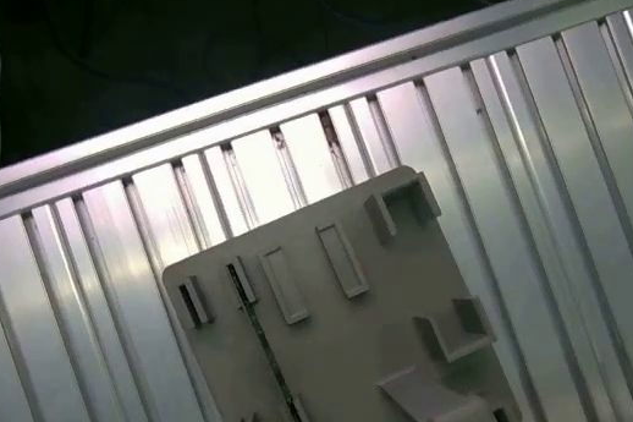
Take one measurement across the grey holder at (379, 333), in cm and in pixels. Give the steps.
Physical span ≈ 19.9 cm
Edge pixels: (220, 411), (478, 300)
Span in pixels = √((478 − 220)² + (411 − 300)²) = 281 px
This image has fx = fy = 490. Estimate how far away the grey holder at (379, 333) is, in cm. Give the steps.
Depth = focal length × physical span / span in pixels = 490 × 19.9 / 281 = 34.7 cm
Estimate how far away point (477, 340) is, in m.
0.328
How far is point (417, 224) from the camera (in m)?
0.365
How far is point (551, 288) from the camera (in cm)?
37.4
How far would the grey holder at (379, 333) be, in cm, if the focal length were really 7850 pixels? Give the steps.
Depth = focal length × physical span / span in pixels = 7850 × 19.9 / 281 = 555.9 cm
